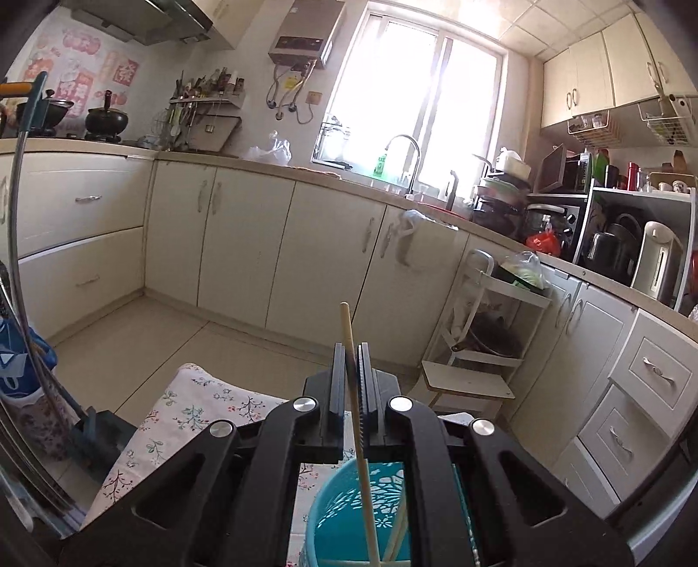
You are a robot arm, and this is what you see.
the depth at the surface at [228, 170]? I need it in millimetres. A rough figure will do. I'd estimate 988 mm.
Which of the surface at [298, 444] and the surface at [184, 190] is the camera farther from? That would be the surface at [184, 190].
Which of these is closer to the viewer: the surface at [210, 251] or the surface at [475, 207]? Looks like the surface at [210, 251].
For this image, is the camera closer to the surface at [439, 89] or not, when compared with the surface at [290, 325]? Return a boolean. false
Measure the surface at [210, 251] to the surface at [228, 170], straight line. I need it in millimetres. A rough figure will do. That's roughly 368 mm.
